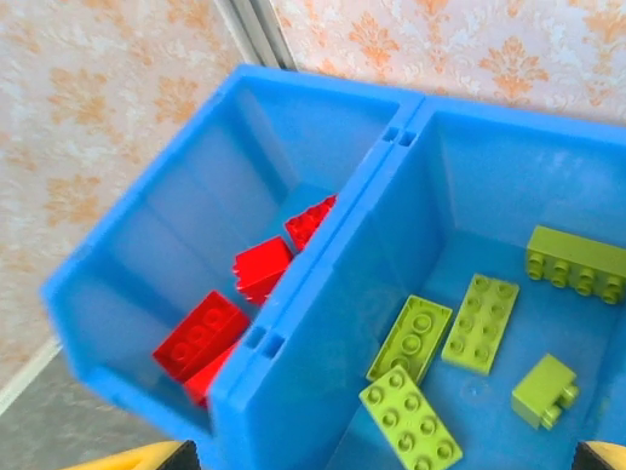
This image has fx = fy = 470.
1. If you stood in front of the camera facing into its lens, which hand would be on the side of the red lego at (214, 325): left or right?
Right
2. Would it be wrong to say the red lego at (214, 325) is in the left half of the picture?
No
3. Reading the picture like a line of English text, which of the yellow-green plastic brick at (411, 425) or the yellow-green lego at (591, 265) would you reach first?
The yellow-green plastic brick
4. If a flashlight at the yellow-green lego at (591, 265) were aimed straight at the yellow-green plastic brick at (411, 425), which way across the photo would its beam point, left or right?
Left
